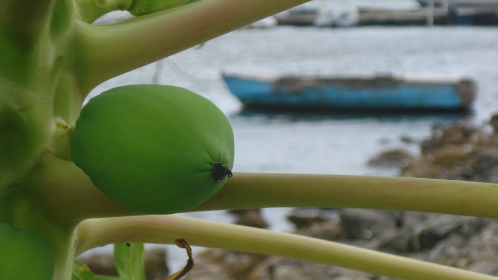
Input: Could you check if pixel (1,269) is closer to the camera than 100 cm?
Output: yes
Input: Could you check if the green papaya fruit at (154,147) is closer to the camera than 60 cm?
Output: no
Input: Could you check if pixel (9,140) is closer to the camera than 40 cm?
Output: no
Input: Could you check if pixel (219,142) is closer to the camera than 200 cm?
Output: yes
